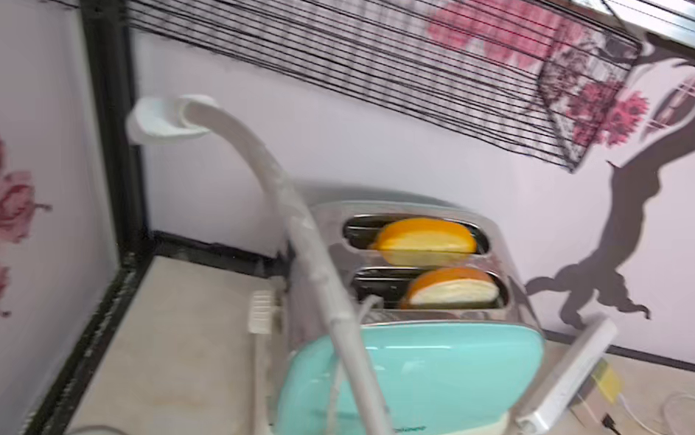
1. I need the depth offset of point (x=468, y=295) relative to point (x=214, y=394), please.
-0.111 m
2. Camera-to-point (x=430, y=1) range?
0.453 m
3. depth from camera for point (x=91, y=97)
0.520 m
